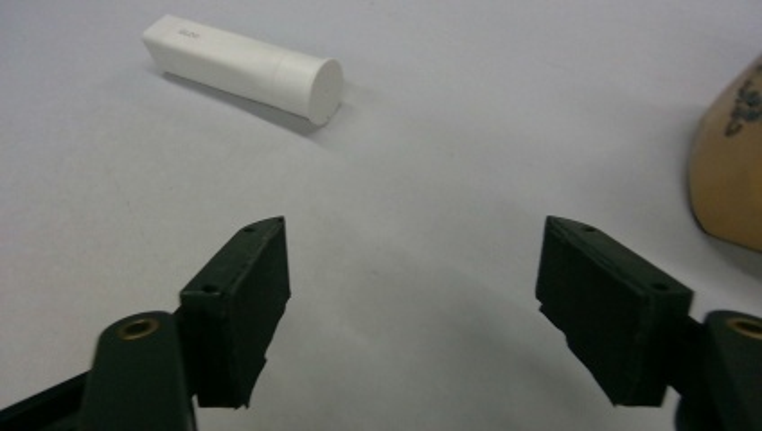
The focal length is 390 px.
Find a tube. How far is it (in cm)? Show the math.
Position in the image: (241, 67)
Opposite edges: (146, 30), (343, 99)
Size in the image = sqrt((343 - 146)^2 + (99 - 30)^2) = 209 px
Actual size ≈ 9.1 cm
Depth = focal length * actual size / size in the image = 390 * 9.1 / 209 = 17.0 cm
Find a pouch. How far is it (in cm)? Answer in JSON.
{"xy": [730, 171], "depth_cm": 12.5}
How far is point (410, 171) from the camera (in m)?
0.15
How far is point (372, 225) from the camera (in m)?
0.14
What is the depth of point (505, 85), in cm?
17.8
